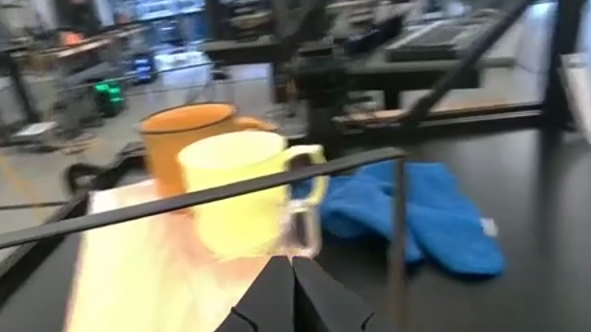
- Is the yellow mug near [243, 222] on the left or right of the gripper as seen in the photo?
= left
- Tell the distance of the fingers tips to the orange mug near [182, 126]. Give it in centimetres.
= 37.5
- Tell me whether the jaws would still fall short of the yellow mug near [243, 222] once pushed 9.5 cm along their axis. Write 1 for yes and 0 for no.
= 1
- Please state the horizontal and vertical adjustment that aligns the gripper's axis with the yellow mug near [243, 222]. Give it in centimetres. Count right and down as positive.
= [-1.6, 5.7]
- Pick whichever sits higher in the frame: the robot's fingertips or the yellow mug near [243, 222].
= the yellow mug near [243, 222]
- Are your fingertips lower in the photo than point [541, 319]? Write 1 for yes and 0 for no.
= 0
